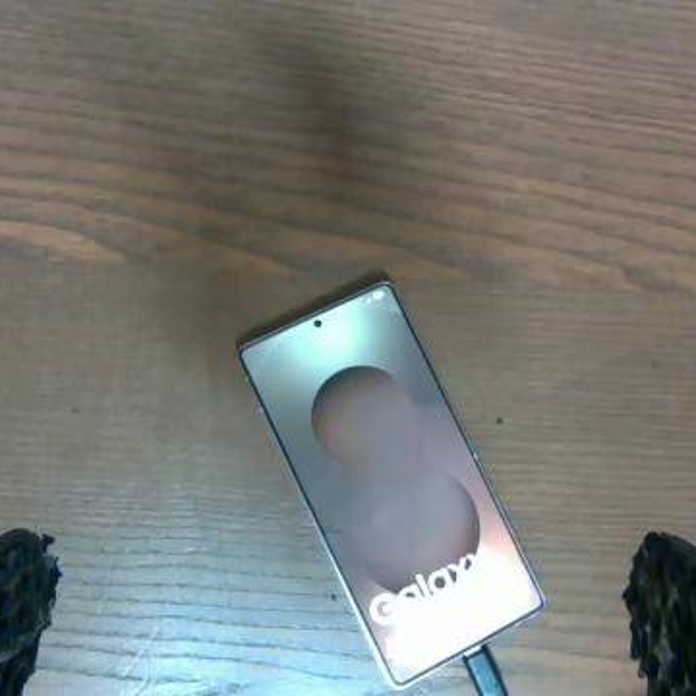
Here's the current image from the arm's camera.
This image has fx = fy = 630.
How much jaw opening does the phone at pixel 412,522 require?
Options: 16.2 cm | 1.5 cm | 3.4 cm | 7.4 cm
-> 7.4 cm
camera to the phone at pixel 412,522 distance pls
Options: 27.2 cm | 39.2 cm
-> 27.2 cm
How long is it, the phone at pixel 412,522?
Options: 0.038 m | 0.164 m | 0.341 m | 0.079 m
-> 0.164 m
